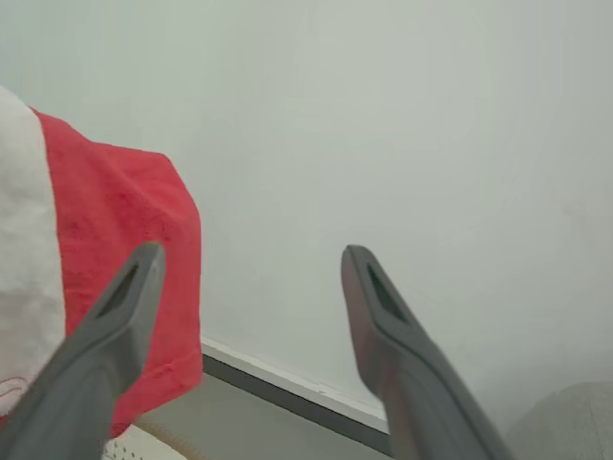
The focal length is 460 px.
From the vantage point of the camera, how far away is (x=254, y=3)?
0.55 metres

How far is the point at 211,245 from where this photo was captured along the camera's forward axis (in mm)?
691

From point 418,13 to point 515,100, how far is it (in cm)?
14.2

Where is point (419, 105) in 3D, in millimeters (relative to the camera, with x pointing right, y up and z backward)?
(129, 146, -538)

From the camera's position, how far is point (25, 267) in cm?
15.9

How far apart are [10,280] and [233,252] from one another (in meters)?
0.54

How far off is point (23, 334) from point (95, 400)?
119mm

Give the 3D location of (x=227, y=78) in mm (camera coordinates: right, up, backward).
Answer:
(-108, 206, -596)

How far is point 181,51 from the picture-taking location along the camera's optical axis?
604 mm

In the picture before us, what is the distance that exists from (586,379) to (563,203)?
0.765ft

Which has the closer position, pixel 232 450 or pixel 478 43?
pixel 478 43

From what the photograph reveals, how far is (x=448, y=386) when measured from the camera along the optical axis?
7.1 centimetres

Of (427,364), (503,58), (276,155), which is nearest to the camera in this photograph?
(427,364)

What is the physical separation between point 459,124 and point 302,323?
361 mm

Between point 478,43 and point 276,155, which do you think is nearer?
point 478,43

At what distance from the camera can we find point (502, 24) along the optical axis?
0.49m

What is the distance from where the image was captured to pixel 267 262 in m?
0.68

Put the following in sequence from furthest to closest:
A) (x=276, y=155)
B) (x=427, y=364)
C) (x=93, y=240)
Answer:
(x=276, y=155) → (x=93, y=240) → (x=427, y=364)

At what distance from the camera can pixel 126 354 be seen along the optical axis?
78 mm

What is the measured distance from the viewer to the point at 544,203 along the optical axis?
21.05 inches

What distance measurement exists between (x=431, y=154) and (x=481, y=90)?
0.09m

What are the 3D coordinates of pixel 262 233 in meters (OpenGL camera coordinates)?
(-0.069, -0.005, -0.662)

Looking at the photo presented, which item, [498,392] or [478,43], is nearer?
[478,43]
